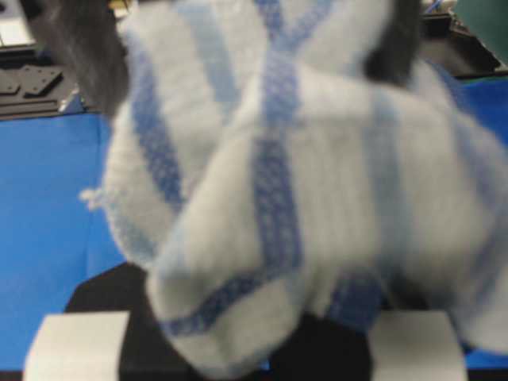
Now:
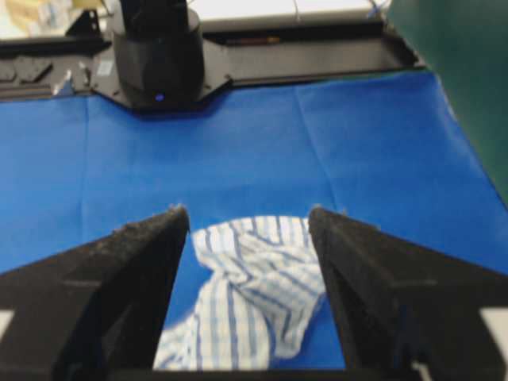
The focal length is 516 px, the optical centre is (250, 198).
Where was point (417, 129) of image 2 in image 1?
out of view
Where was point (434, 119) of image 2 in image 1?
out of view
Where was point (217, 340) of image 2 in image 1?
out of view
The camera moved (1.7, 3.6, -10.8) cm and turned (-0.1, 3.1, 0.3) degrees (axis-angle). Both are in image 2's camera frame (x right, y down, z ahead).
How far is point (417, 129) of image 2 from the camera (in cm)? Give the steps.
Match in image 1: out of view, so can't triangulate
Depth by eye ≈ 57.9 cm
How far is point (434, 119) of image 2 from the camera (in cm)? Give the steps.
Match in image 1: out of view, so can't triangulate
Depth by eye ≈ 59.4 cm
